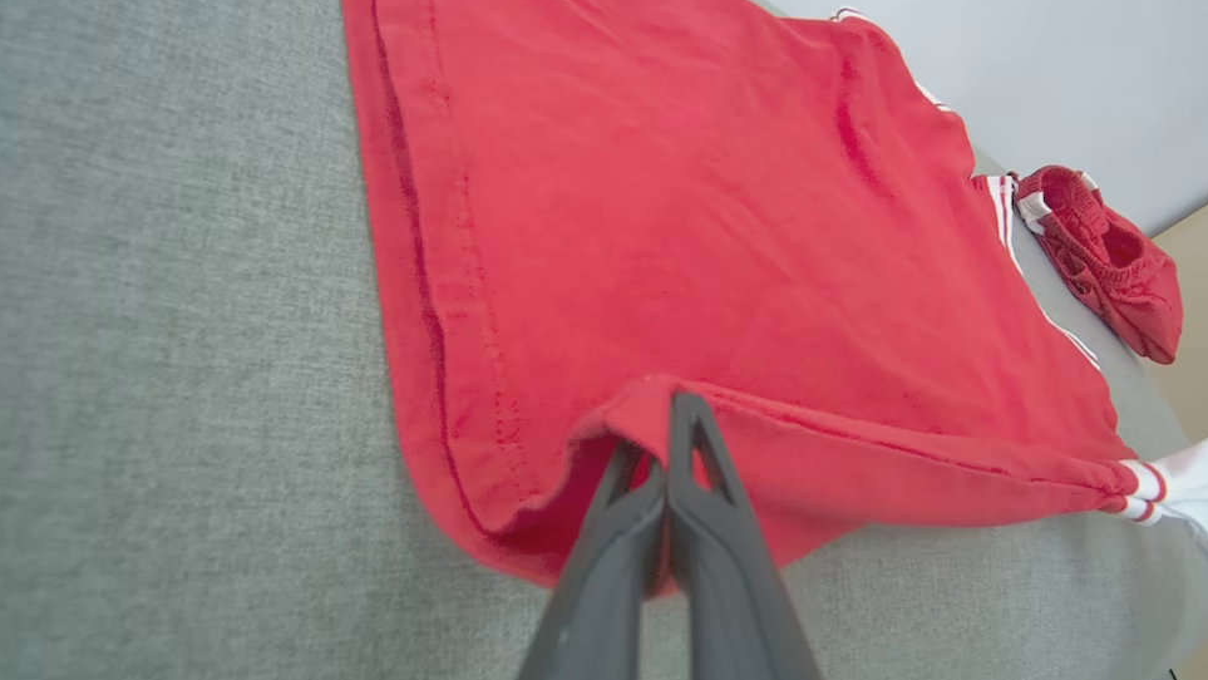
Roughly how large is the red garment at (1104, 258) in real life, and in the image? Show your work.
True span ≈ 18.3 cm
Endpoints: (1023, 179), (1180, 332)
Span in pixels = √((1180 - 1023)² + (332 - 179)²) = 219 px
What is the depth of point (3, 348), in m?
0.09
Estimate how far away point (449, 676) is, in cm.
11.6
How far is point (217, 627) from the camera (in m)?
0.10
